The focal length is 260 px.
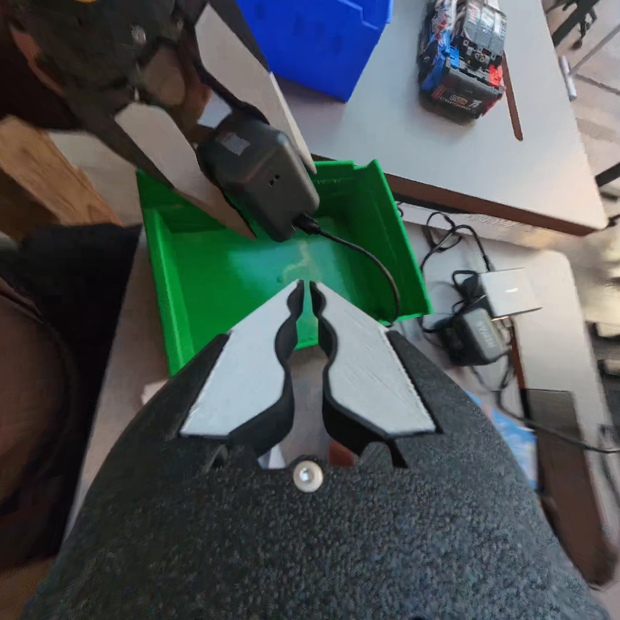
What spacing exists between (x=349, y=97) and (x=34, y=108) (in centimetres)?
36.1

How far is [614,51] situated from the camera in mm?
2396

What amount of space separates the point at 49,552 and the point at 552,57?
1.28 meters

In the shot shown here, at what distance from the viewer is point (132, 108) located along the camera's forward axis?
14.2 centimetres

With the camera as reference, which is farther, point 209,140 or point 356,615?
point 209,140

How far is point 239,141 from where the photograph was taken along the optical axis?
6.25 inches

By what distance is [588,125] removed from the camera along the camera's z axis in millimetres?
1962

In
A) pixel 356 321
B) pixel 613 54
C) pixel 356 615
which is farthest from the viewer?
pixel 613 54

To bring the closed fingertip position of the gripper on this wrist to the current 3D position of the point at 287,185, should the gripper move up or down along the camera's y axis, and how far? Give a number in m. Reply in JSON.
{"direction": "up", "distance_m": 0.064}

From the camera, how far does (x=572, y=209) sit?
17.90 inches

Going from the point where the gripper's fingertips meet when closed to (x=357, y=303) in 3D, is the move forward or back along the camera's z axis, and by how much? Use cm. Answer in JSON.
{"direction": "forward", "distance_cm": 23.8}

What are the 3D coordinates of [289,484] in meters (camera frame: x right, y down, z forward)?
(-0.004, 0.034, 0.050)

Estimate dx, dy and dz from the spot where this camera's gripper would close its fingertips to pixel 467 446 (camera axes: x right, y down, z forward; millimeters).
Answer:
(37, 46, -92)

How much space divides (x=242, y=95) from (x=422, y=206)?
373 mm

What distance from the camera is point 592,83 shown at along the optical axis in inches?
84.69

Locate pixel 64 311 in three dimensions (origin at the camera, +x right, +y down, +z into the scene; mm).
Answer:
(-371, 2, 392)

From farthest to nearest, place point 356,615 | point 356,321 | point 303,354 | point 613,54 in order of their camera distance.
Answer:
point 613,54 > point 303,354 > point 356,321 > point 356,615

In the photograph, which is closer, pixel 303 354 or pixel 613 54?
pixel 303 354

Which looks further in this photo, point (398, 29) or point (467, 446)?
point (398, 29)

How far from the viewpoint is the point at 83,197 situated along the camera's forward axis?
745 millimetres

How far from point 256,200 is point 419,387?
0.14m

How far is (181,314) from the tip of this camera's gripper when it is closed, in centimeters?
22.6

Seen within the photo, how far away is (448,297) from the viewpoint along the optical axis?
0.43m

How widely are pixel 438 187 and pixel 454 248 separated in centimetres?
12.0

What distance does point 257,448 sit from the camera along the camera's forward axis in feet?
0.23

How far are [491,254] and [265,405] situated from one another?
551 millimetres

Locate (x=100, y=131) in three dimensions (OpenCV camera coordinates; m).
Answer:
(-0.114, -0.097, 0.141)
